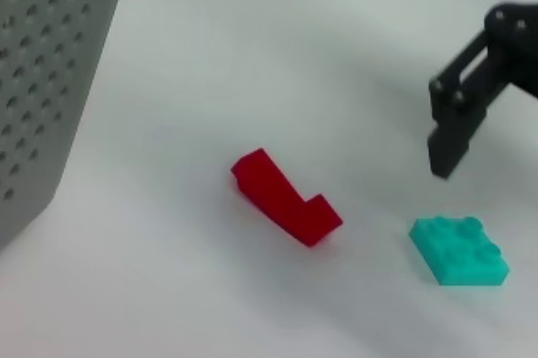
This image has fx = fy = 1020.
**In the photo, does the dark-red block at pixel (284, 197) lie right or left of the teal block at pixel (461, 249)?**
Left.

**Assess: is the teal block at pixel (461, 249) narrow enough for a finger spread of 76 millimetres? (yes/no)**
Yes.

